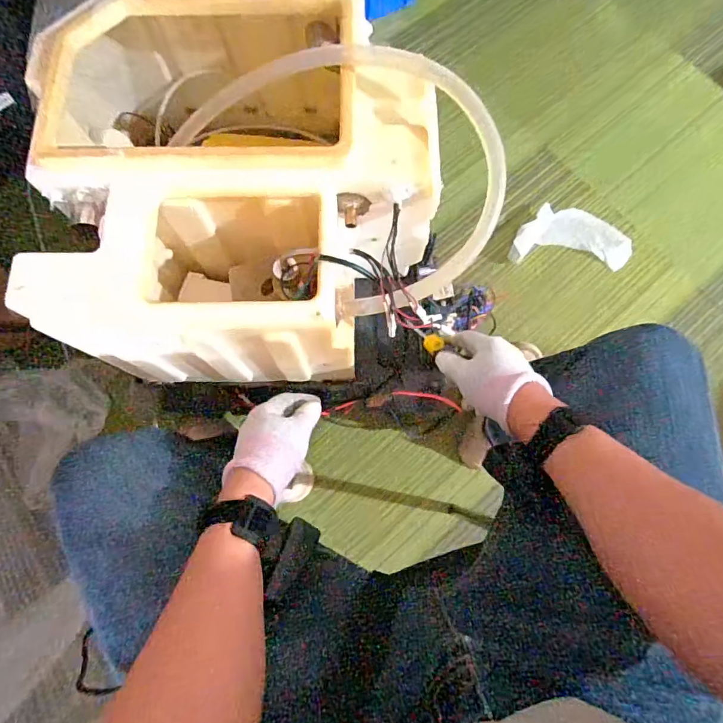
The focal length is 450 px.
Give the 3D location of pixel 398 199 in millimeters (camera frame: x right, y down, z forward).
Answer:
(36, -156, 437)

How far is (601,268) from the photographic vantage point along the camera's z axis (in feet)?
3.437

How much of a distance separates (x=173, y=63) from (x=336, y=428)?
0.651m

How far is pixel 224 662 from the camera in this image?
0.313m

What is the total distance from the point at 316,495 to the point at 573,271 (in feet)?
2.478

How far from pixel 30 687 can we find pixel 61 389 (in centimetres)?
55.5

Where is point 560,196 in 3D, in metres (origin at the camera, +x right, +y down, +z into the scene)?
(0.486, -0.405, 1.112)

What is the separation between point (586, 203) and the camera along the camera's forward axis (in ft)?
3.634

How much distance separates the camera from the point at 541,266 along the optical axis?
3.395 ft

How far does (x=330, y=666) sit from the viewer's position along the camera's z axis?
1.159 feet

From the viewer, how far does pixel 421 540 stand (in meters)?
0.913

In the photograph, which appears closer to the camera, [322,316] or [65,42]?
[322,316]

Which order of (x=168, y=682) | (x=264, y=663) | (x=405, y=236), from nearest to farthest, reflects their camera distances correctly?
1. (x=168, y=682)
2. (x=264, y=663)
3. (x=405, y=236)

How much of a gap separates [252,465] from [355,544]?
0.596 meters

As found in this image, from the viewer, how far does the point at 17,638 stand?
613 mm

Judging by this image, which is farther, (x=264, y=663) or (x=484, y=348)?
(x=484, y=348)

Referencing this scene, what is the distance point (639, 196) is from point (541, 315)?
1.303ft

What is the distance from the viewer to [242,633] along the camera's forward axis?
0.328 meters

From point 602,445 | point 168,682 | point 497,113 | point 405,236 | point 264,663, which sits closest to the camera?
point 168,682

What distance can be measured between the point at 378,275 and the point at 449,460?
0.595m

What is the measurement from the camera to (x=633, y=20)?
1331 mm

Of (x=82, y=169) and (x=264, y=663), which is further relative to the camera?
(x=82, y=169)

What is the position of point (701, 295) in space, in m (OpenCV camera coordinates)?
(0.782, -0.152, 1.049)
